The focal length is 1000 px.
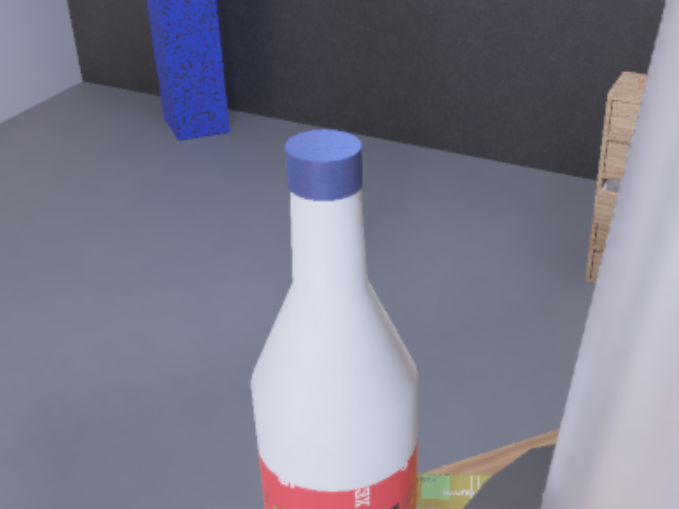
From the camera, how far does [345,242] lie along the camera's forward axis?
412 mm

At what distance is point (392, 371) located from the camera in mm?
439

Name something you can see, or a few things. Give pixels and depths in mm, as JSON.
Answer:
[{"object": "bottle", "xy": [333, 401], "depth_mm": 428}]

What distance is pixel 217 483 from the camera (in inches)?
76.72

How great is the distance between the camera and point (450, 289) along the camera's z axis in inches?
99.14

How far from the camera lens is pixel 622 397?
0.872 feet
